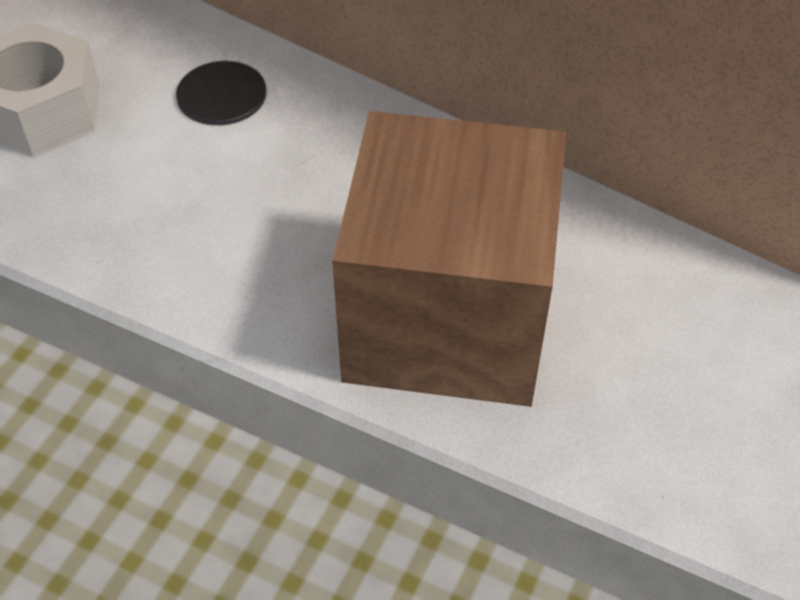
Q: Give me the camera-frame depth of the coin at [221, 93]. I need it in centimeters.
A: 32.2 centimeters
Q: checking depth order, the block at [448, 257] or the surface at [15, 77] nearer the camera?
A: The block at [448, 257]
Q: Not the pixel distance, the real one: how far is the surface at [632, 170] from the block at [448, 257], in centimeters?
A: 8.6 centimeters
